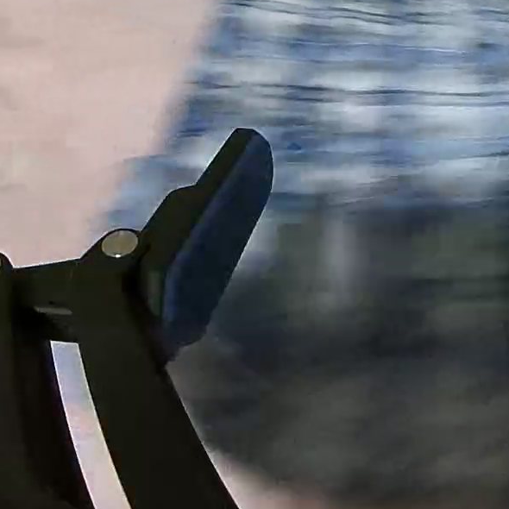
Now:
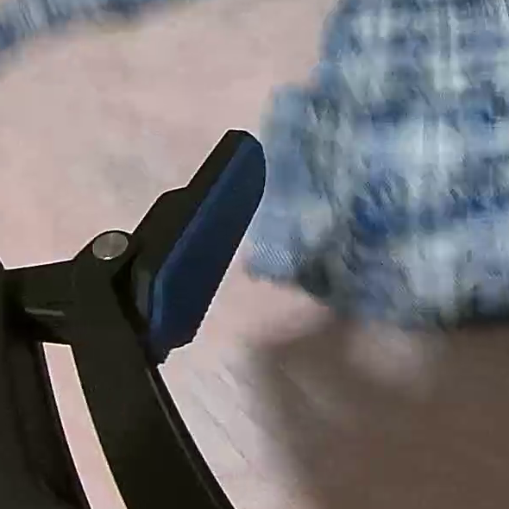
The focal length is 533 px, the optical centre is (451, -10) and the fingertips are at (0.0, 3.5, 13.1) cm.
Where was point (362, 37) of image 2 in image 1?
[267, 18]
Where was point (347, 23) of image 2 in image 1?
out of view
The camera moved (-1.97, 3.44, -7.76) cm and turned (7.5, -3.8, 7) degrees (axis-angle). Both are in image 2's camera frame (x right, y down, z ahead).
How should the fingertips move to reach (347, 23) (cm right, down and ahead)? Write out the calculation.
In image 1: out of view, so can't triangulate
Estimated depth ≈ 35.8 cm
Right of the camera = (x − centre x) × depth ÷ focal length = (347 − 451) × 35.8 ÷ 533 = -7.0 cm
Down from the camera = (y − centre y) × depth ÷ focal length = (23 − (-10)) × 35.8 ÷ 533 = 2.2 cm
From the fingertips = (right, down, depth) − fingertips = (-7.0, 2.2, 35.8) − (0.0, 3.5, 13.1) = (-7.0, -1.3, 22.7) cm
If I closed now, would that point be between the fingertips? no
